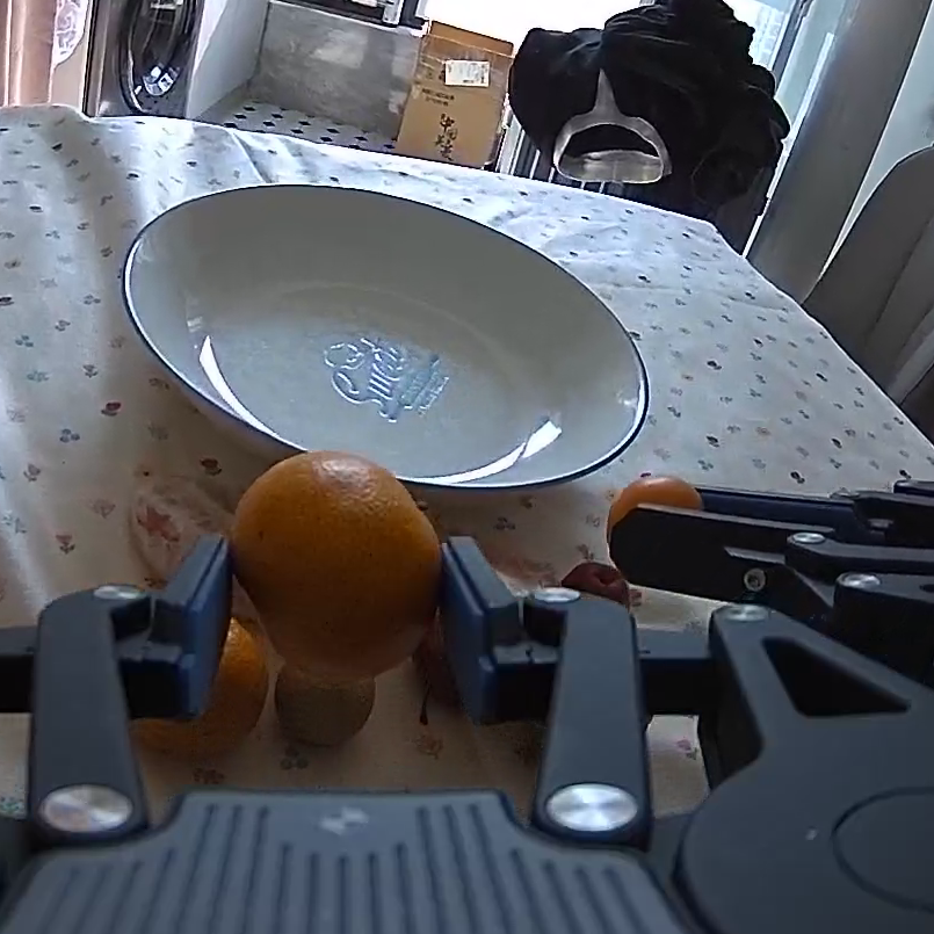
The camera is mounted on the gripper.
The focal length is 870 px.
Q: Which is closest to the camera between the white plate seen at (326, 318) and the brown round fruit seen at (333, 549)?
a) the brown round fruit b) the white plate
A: a
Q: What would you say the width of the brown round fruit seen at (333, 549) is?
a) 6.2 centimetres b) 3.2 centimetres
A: b
